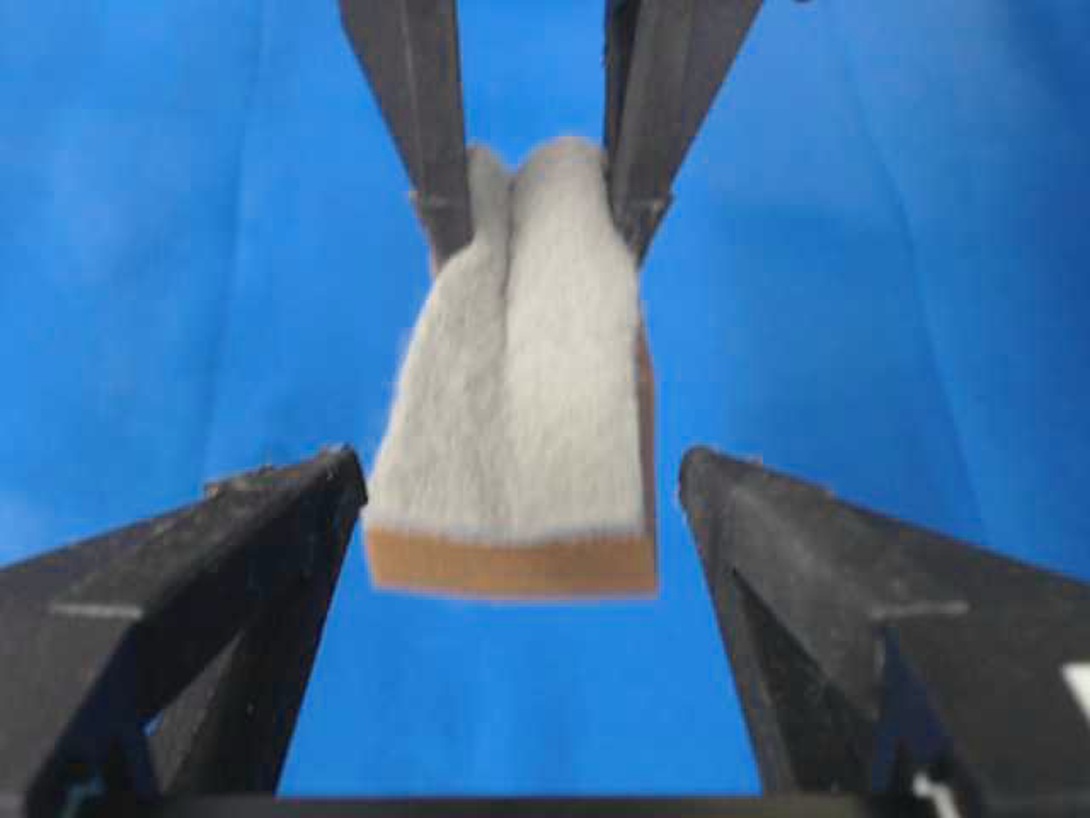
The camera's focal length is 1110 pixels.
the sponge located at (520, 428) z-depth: 8.8 inches
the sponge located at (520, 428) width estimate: 2.0 inches
